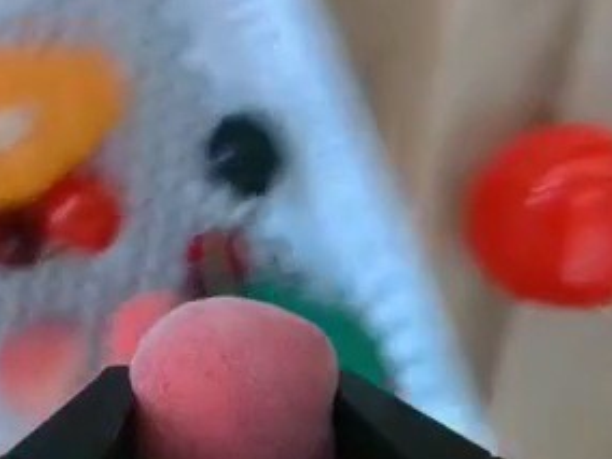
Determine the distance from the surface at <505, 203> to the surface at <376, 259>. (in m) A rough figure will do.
0.04
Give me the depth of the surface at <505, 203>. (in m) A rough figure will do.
0.21
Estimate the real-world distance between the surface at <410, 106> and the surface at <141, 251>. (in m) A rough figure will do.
0.09
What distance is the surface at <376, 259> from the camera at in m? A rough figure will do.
0.23
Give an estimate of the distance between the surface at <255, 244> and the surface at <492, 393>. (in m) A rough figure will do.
0.10
